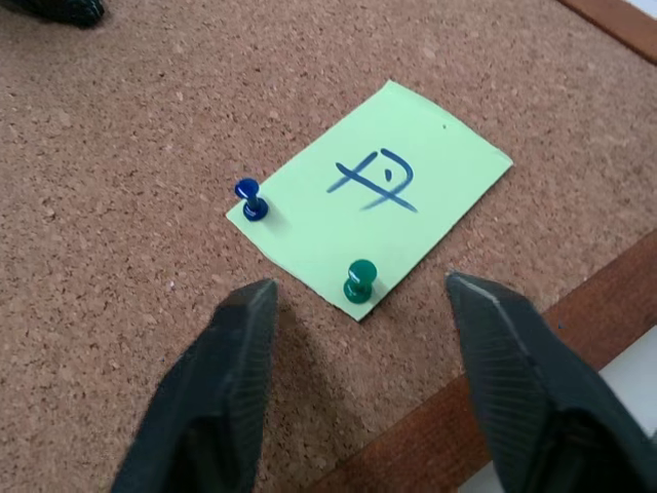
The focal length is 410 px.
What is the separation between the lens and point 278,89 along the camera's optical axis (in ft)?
0.474

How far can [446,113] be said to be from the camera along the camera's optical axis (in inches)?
5.41

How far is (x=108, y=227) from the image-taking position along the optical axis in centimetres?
12.1

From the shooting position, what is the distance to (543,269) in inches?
4.40

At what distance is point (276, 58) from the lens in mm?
152

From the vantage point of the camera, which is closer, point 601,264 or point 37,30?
point 601,264

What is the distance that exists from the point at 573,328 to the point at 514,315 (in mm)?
35

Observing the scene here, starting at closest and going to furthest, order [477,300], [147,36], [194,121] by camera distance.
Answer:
[477,300] < [194,121] < [147,36]

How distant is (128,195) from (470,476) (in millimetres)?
121

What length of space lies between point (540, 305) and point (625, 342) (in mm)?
21

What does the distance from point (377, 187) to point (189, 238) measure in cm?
5.9

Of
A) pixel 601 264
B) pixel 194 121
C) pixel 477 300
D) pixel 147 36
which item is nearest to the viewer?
pixel 477 300

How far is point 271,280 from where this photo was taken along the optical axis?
0.109 m

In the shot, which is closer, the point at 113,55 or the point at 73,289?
the point at 73,289

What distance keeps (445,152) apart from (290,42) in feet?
0.249

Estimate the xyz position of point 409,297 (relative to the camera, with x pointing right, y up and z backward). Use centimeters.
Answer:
(2.4, -1.3, -10.9)

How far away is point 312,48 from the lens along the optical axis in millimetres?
153

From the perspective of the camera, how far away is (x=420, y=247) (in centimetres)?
11.5

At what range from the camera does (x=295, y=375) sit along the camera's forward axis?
0.101m

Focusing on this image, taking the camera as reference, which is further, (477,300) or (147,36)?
(147,36)

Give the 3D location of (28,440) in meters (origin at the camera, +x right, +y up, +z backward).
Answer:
(-0.071, -0.046, -0.096)

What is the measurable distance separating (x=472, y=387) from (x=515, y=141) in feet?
0.274

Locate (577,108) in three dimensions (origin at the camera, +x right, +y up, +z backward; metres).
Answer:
(0.088, 0.048, -0.138)
